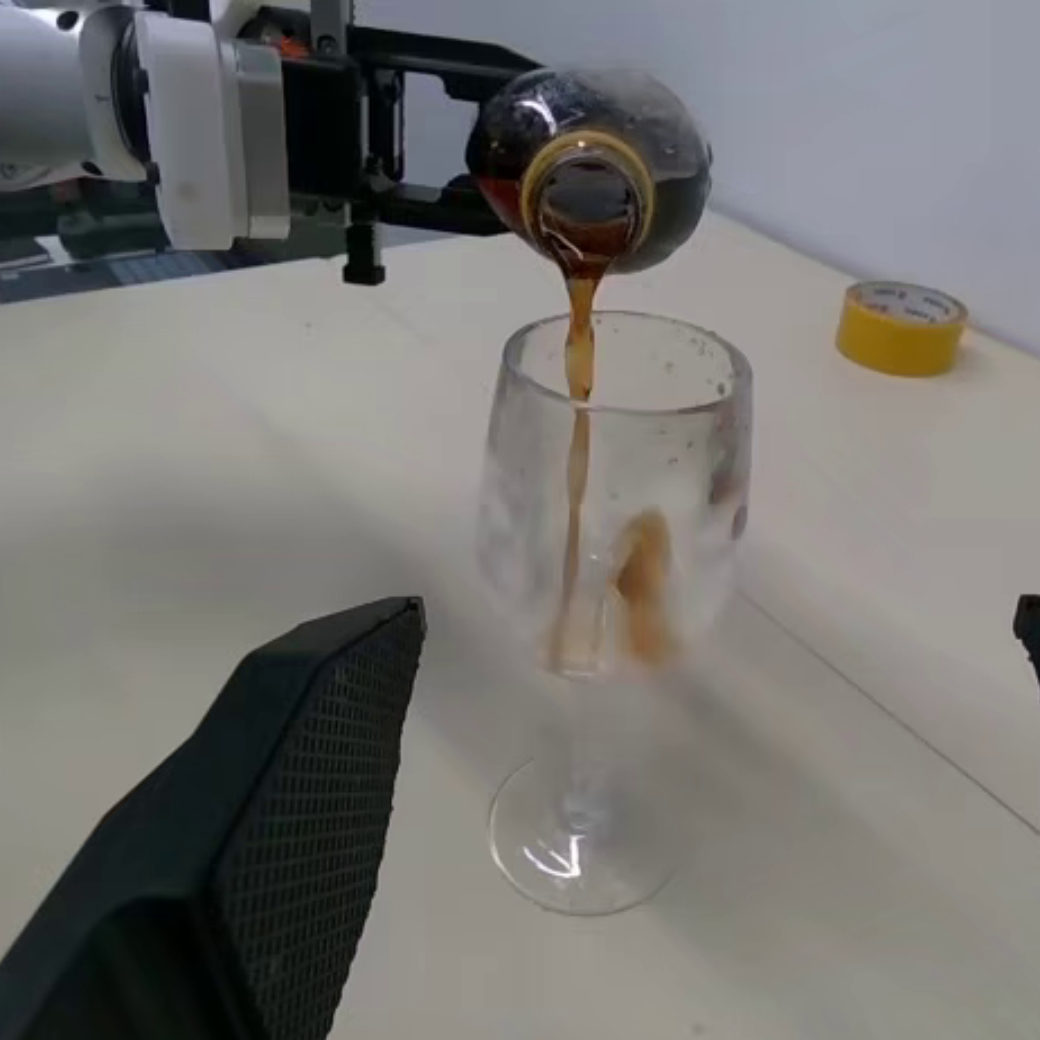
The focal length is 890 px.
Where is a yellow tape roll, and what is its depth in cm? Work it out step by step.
Position in the image: (901, 327)
Edges: (839, 317), (961, 341)
Apparent size = √((961 − 839)² + (341 − 317)²) = 124 px
Physical size ≈ 8.4 cm
Distance = focal length × physical size / apparent size = 890 × 8.4 / 124 = 60.3 cm
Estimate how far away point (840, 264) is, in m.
0.770
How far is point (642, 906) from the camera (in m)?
0.287
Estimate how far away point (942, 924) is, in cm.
28.8
